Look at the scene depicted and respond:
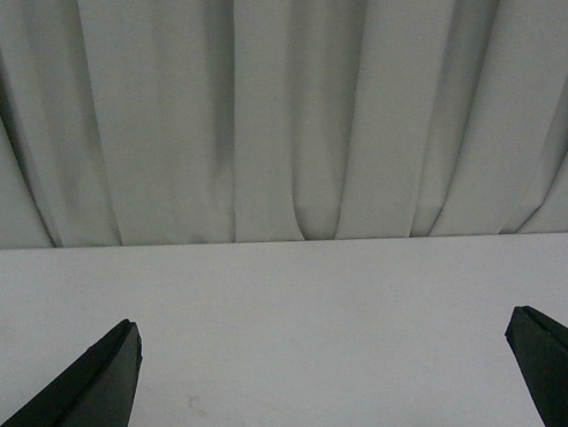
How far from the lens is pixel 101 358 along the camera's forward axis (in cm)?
8.6

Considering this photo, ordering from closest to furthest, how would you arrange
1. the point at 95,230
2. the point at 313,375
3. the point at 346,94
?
1. the point at 313,375
2. the point at 346,94
3. the point at 95,230

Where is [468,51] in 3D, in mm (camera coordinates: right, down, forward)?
(183, -161, 462)

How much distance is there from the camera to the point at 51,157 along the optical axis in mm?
491

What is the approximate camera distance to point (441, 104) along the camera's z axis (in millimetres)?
486

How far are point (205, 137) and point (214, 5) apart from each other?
132 millimetres

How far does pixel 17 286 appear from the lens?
51.0 cm

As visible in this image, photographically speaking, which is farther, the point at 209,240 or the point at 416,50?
the point at 209,240

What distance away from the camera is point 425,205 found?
22.31 inches

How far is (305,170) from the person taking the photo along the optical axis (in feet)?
1.725

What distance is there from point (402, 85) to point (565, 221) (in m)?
0.318

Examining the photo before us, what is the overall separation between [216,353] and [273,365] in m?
0.057

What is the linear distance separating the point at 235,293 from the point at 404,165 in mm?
234

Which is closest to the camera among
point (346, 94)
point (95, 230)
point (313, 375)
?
point (313, 375)

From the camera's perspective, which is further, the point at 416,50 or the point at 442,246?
the point at 442,246

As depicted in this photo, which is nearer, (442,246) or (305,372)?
(305,372)

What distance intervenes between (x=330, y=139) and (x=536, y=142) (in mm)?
222

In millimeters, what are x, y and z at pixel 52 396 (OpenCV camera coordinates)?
(-40, 31, 76)

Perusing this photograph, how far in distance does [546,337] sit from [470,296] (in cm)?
45.8

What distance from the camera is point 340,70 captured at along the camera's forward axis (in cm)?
46.8

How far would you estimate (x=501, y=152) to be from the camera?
0.510 m

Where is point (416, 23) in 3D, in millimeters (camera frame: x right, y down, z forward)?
(120, -171, 420)

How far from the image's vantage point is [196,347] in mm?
438
